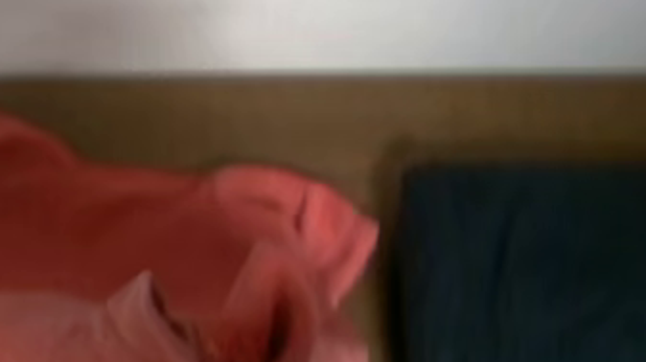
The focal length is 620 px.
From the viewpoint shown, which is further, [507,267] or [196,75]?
[196,75]

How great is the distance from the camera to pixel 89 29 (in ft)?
1.79

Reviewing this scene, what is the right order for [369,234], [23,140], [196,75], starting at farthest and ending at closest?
1. [196,75]
2. [23,140]
3. [369,234]

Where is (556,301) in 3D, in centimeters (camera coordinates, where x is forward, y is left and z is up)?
(46.7, -16.2, -8.5)

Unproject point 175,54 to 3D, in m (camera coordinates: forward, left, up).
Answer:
(0.584, 0.142, 0.121)

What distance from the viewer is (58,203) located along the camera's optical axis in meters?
0.52

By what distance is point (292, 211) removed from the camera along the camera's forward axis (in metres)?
0.52

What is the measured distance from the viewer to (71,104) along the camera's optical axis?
600 millimetres

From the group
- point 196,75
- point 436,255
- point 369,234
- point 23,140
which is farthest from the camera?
point 196,75

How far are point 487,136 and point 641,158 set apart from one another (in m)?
0.12

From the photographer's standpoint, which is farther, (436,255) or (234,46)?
(234,46)

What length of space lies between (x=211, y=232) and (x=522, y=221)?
0.783 feet

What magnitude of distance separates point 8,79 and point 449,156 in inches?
17.66

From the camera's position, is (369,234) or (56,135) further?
(56,135)

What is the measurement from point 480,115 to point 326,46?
15.0 centimetres

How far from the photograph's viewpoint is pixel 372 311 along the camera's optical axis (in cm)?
51.6

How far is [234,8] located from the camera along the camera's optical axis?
52.0cm

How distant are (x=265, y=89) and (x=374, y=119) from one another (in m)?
0.11

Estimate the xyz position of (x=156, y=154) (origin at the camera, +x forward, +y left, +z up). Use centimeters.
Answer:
(57.7, 15.9, 2.6)

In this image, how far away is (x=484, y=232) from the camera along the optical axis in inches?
19.08

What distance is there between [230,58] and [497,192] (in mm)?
266

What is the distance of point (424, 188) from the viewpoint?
0.50 meters

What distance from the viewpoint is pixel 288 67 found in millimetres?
604
